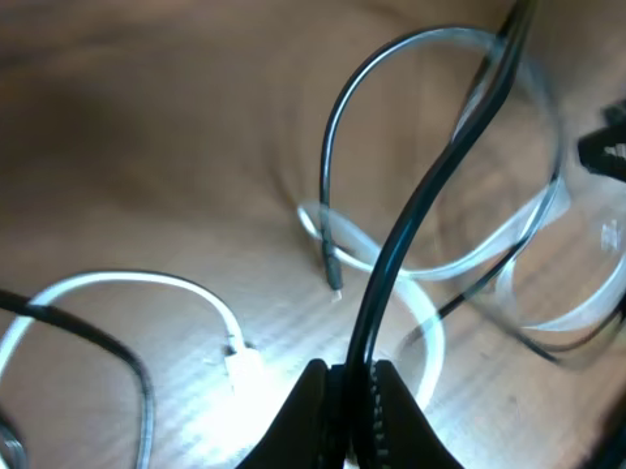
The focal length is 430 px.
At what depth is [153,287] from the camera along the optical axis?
204 mm

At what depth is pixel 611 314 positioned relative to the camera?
11.66 inches

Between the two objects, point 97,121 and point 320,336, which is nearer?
point 97,121

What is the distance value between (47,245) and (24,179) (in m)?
0.029

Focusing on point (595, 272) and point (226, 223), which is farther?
point (595, 272)

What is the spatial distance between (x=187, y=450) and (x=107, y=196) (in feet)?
0.413

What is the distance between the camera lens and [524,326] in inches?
10.69

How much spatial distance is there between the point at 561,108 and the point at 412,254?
6.09 inches

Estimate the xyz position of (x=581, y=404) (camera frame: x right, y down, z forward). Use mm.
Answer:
(194, 124, 288)

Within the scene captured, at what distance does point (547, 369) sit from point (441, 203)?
0.143 meters

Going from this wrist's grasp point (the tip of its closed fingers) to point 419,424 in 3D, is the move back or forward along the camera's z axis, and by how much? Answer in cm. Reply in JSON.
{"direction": "back", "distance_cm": 3.0}

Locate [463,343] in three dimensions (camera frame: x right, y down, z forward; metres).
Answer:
(0.094, 0.068, 0.257)

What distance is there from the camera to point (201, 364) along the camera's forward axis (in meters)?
0.211

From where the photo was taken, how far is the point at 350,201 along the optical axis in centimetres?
23.3

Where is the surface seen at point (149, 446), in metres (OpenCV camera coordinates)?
(-0.076, 0.099, 0.205)

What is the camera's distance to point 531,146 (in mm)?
271

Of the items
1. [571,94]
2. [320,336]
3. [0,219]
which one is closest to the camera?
[0,219]

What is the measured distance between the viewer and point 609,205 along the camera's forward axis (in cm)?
29.4

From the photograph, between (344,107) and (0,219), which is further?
(344,107)

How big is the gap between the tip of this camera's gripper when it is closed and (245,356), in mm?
132

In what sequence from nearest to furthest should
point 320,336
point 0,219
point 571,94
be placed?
point 0,219
point 320,336
point 571,94

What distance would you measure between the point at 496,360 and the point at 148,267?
0.705ft

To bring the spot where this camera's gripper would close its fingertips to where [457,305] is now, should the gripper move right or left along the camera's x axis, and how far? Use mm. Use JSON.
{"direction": "right", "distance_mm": 81}

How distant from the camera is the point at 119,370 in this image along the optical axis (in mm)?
201

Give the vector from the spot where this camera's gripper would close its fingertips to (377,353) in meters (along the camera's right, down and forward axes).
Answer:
(0.029, 0.034, 0.145)

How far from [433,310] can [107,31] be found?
220 mm

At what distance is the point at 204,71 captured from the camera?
0.210m
